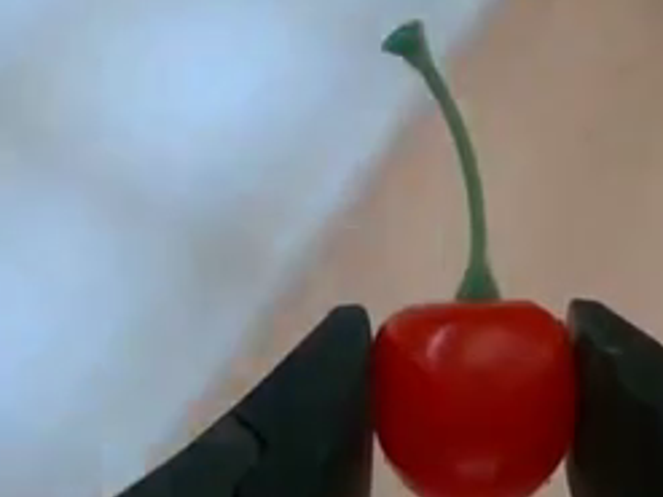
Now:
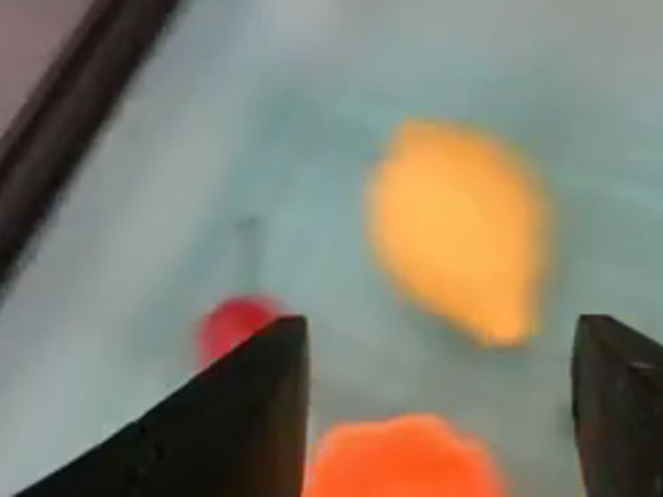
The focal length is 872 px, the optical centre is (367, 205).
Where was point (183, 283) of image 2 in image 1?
out of view
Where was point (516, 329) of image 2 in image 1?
out of view
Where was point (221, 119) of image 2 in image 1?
out of view
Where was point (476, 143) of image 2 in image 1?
out of view
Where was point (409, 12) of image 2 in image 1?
out of view
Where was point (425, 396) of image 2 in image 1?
out of view
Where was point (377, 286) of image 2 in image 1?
out of view
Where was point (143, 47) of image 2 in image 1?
out of view
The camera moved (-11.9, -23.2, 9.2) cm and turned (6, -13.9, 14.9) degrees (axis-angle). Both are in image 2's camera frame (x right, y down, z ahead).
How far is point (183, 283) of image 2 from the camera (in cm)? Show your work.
Match in image 1: out of view, so can't triangulate
Depth by eye ≈ 25.4 cm
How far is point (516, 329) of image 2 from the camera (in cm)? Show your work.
Match in image 1: out of view, so can't triangulate
Depth by eye ≈ 21.5 cm
